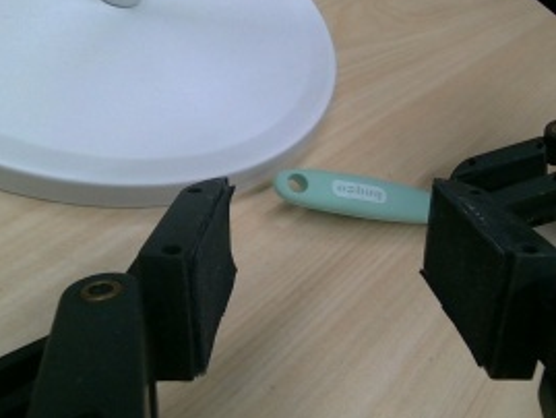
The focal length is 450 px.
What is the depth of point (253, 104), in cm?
19.0
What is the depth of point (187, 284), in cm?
7.6
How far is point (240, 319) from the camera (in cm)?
14.7
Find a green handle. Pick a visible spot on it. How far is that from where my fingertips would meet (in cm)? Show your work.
Where the fingertips would meet: pixel (321, 196), depth ≈ 10.8 cm
Green handle: pixel (360, 197), depth ≈ 17.5 cm
Forward = object depth − fingertip depth = 17.5 − 10.8 = 6.7 cm
Right of the fingertips ≈ 1.8 cm
Down from the fingertips ≈ -0.2 cm
Distance = √(forward² + right² + down²) = √(6.7² + 1.8² + (-0.2)²) = 6.9 cm
